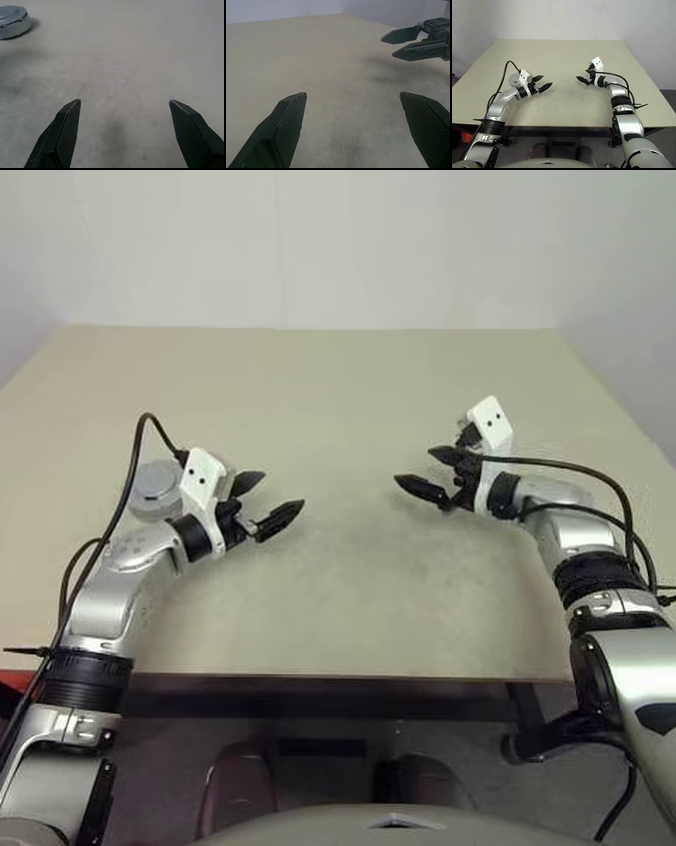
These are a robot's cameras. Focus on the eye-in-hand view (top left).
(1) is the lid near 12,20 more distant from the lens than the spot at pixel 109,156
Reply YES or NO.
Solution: YES
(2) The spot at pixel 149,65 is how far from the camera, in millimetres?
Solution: 194 millimetres.
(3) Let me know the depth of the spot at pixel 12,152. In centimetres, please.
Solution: Approximately 12.4 centimetres.
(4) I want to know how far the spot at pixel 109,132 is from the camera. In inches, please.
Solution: The spot at pixel 109,132 sits about 5.3 inches away.
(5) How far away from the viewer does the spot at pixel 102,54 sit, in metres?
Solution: Maybe 0.216 metres.
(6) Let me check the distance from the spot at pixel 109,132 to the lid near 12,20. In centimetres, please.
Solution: Roughly 25.7 centimetres.
